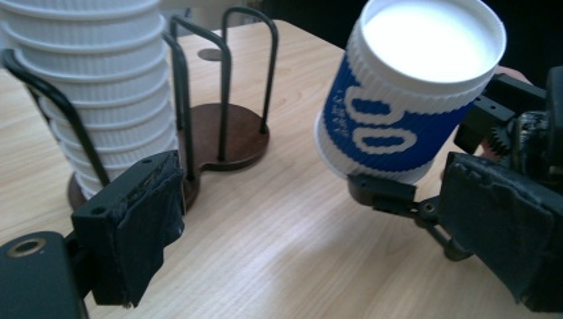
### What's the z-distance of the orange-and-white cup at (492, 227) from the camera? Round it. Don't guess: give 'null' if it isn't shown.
null

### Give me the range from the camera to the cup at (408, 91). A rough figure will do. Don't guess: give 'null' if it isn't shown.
117 mm.

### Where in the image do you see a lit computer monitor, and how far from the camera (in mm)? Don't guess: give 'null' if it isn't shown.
null

